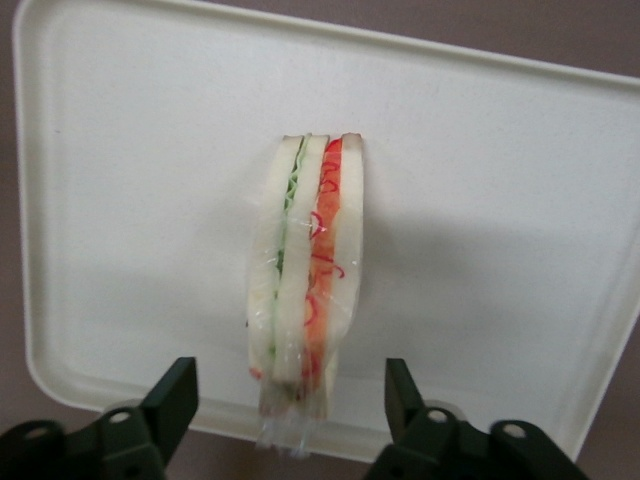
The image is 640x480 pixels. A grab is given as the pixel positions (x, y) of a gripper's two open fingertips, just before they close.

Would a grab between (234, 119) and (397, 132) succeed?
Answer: No

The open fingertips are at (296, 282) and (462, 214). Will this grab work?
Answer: No

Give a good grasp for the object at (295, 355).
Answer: [[234, 276], [379, 286]]

